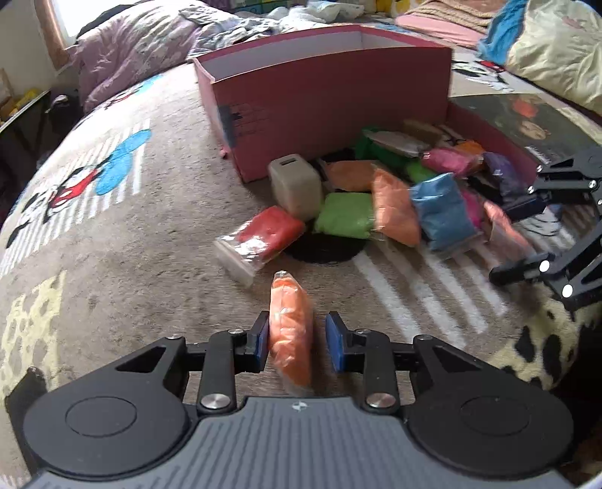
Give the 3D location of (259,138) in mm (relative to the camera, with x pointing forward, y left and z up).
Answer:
(233, 34, 98)

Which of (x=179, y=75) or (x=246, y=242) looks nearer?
(x=246, y=242)

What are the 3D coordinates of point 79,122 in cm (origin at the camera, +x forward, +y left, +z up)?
(71.7, 80.3, 46.8)

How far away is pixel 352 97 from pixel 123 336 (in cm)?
27.9

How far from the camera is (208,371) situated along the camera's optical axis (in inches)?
2.96

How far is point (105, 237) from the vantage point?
245 millimetres

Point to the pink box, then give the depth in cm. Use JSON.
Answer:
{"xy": [331, 94], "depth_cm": 22.2}

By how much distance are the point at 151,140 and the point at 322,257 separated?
0.361m

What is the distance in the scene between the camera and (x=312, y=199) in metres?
0.207

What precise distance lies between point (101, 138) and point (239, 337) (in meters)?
0.614

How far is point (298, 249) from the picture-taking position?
0.204 m

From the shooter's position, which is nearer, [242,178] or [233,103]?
[233,103]

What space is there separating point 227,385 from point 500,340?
0.171m

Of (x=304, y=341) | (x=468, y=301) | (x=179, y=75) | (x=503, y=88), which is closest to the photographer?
(x=304, y=341)

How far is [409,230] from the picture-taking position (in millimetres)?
185

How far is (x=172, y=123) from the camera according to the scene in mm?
409

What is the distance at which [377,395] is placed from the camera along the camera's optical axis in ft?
0.204

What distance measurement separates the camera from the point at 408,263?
0.186 m
